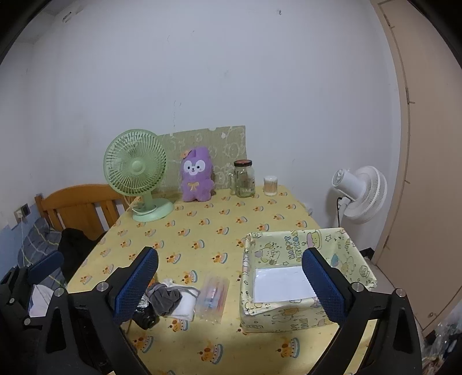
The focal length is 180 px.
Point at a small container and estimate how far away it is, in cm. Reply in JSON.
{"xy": [244, 175], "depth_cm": 68.1}
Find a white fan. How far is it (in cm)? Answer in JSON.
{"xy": [363, 188], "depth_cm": 63.9}
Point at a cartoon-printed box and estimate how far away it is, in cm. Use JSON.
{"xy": [267, 249], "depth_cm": 32.4}
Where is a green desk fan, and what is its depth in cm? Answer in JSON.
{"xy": [135, 158], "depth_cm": 46.8}
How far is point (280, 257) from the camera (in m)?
0.328
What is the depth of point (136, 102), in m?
0.630
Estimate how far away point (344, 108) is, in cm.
67.7
